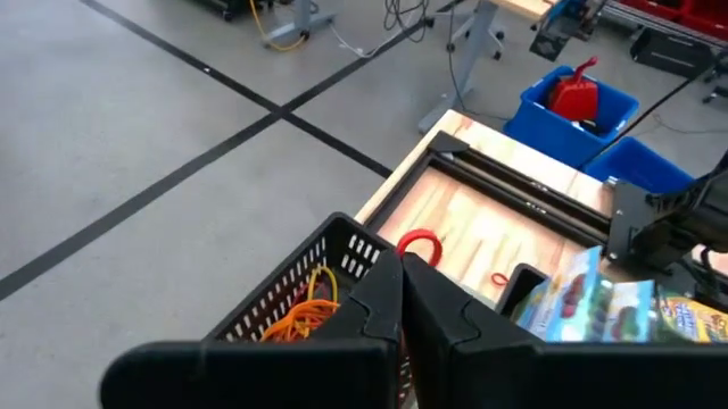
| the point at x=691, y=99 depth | 289.7 cm. |
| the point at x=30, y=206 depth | 142.2 cm. |
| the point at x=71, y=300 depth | 121.8 cm. |
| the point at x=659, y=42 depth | 305.4 cm. |
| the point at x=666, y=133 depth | 251.2 cm. |
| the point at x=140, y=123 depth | 181.3 cm. |
